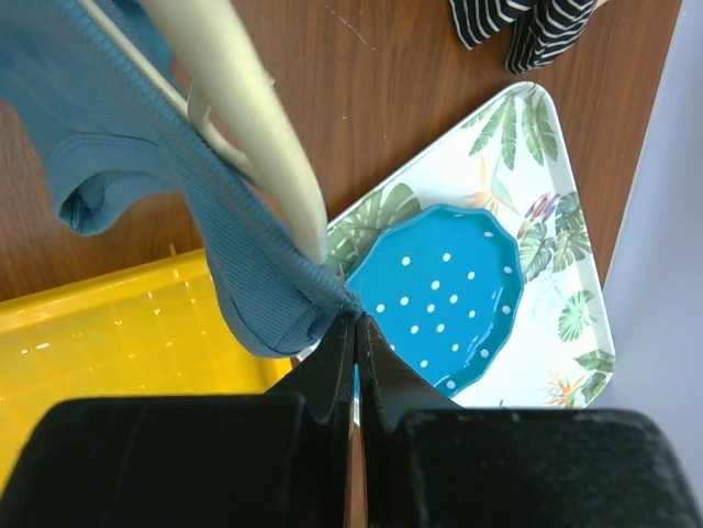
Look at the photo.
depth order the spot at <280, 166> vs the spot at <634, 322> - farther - the spot at <634, 322>
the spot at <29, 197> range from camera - 24.8cm
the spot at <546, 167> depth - 41.4cm
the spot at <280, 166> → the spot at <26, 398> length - 29.6cm
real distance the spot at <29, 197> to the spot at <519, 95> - 36.7cm
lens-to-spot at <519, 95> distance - 36.9cm
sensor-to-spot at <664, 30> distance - 43.1cm
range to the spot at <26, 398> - 28.2cm
